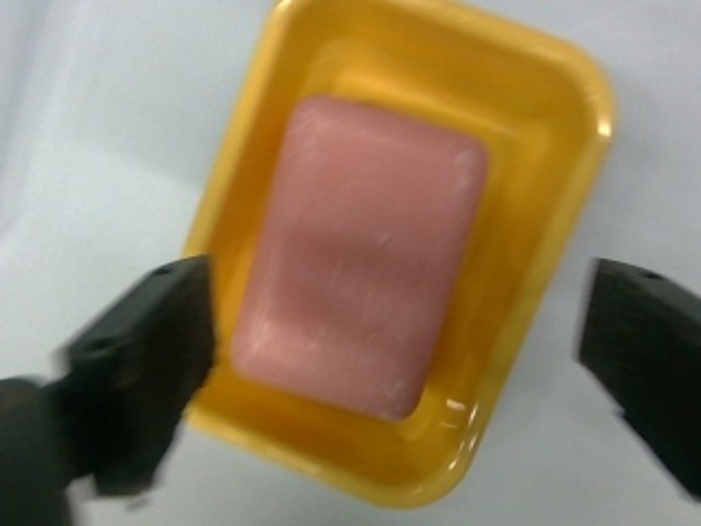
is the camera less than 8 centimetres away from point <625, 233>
No.

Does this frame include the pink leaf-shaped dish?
No.

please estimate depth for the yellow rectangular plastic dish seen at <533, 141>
14 centimetres.

